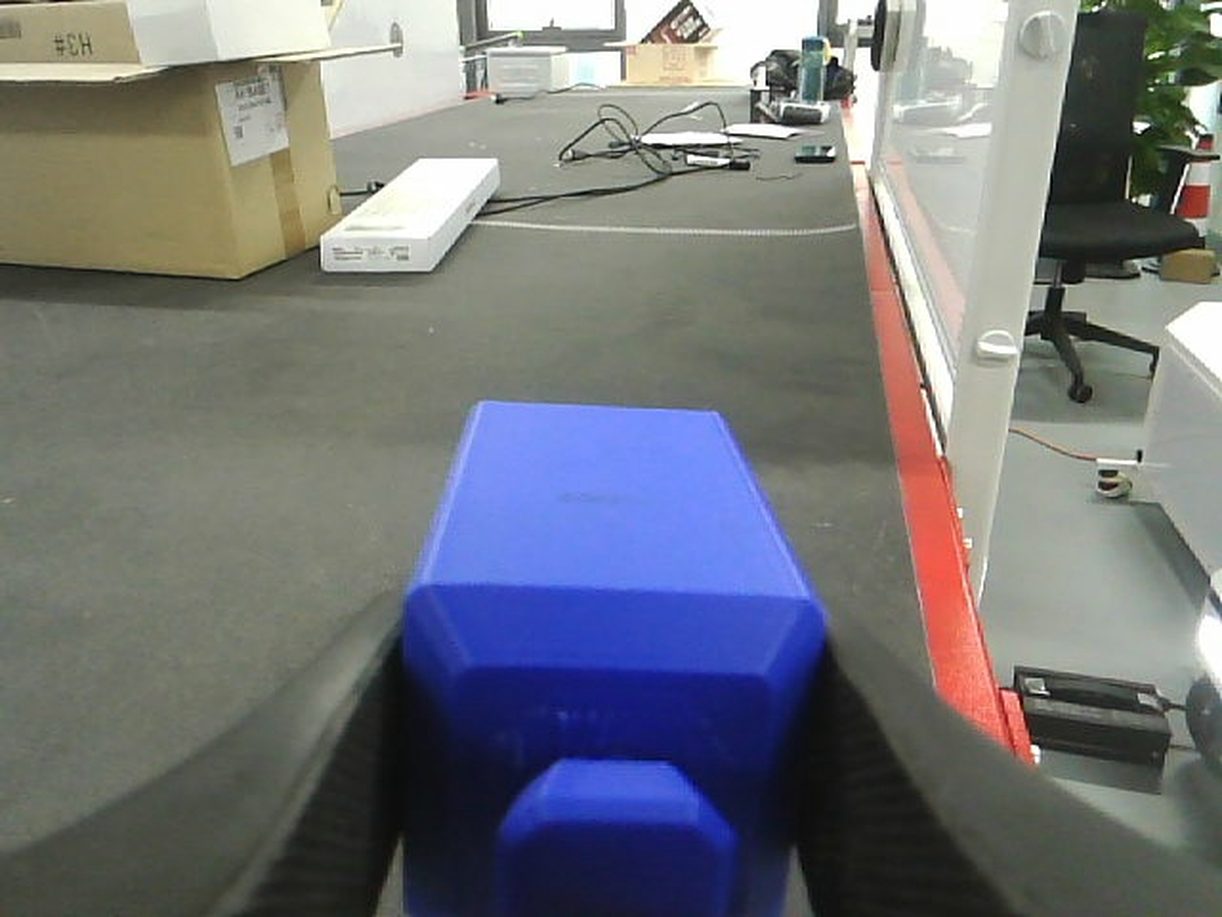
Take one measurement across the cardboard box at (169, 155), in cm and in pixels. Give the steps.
Real size ~ 25.1 cm
Opposite edges: (169, 69), (169, 274)
Size in the image = 274 - 69 = 205 px
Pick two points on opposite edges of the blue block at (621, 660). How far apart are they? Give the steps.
Real size ~ 4.4 cm
Opposite edges: (405, 660), (818, 660)
Size in the image = 818 - 405 = 413 px
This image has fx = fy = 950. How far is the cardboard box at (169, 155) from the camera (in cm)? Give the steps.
Distance = focal length * real size / size in the image = 950 * 25.1 / 205 = 116.3 cm
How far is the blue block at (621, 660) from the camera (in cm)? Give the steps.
Distance = focal length * real size / size in the image = 950 * 4.4 / 413 = 10.1 cm
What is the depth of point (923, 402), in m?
0.79
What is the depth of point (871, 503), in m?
0.63
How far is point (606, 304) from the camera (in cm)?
106.1
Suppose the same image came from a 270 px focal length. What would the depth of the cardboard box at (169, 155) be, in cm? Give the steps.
Distance = focal length * real size / size in the image = 270 * 25.1 / 205 = 33.1 cm
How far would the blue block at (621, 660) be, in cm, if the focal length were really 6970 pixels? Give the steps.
Distance = focal length * real size / size in the image = 6970 * 4.4 / 413 = 74.3 cm
